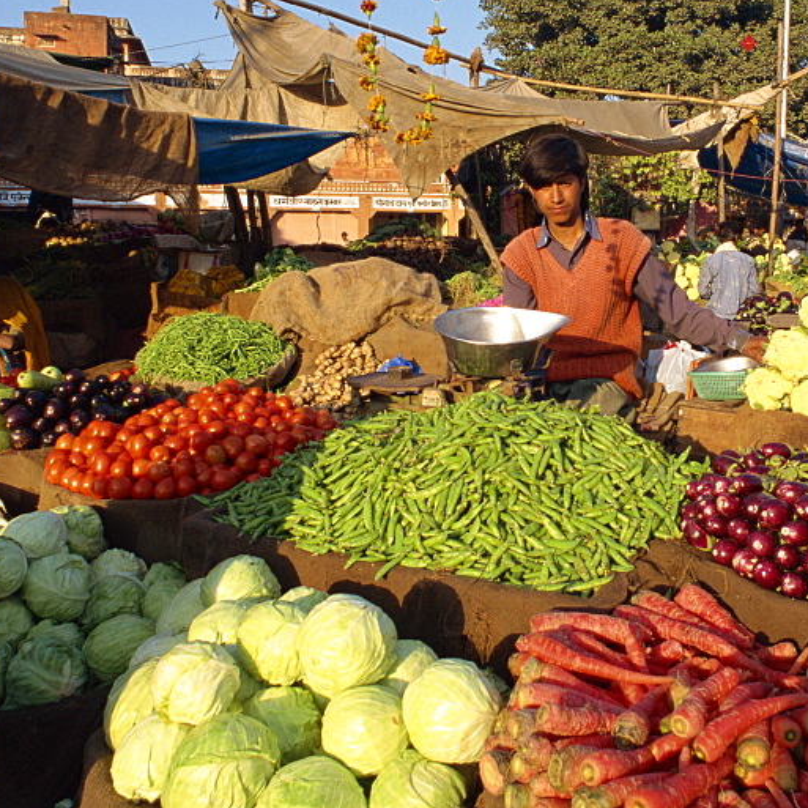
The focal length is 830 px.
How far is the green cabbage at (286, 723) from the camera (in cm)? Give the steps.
Endpoints: (244, 712), (321, 712)
Physical size ≈ 22.2 cm
Size in the image = 321 − 244 = 77 px
Depth = focal length × physical size / size in the image = 830 × 22.2 / 77 = 239.3 cm
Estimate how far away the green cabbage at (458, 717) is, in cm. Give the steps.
Endpoints: (451, 658), (451, 764)
Physical size ≈ 28.1 cm
Size in the image = 764 − 658 = 106 px
Depth = focal length × physical size / size in the image = 830 × 28.1 / 106 = 220.0 cm
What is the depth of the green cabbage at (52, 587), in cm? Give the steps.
Endpoints: (57, 553), (57, 622)
Physical size ≈ 27.7 cm
Size in the image = 622 − 553 = 69 px
Depth = focal length × physical size / size in the image = 830 × 27.7 / 69 = 333.2 cm
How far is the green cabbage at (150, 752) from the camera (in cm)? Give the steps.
Endpoints: (161, 716), (125, 798)
Physical size ≈ 24.4 cm
Size in the image = √((161 − 125)² + (798 − 716)²) = 90 px
Depth = focal length × physical size / size in the image = 830 × 24.4 / 90 = 225.0 cm
